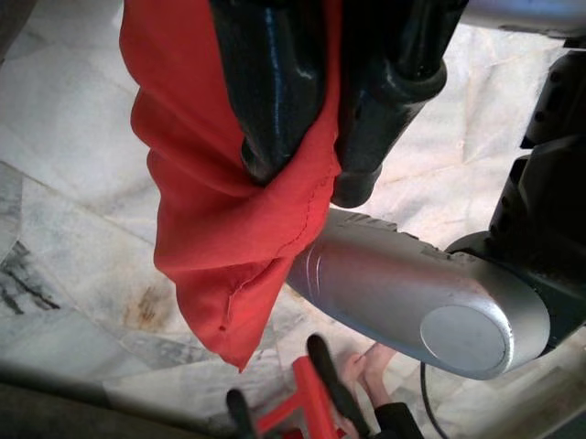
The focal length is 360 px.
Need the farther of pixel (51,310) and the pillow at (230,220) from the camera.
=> Pixel (51,310).
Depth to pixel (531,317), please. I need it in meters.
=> Around 0.232 m.
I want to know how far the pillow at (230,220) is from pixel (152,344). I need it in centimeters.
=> Around 108.1 cm.
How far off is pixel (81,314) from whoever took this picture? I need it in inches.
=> Around 36.4 in.
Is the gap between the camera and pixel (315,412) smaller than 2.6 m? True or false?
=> True.
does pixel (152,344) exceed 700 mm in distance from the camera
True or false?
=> True.
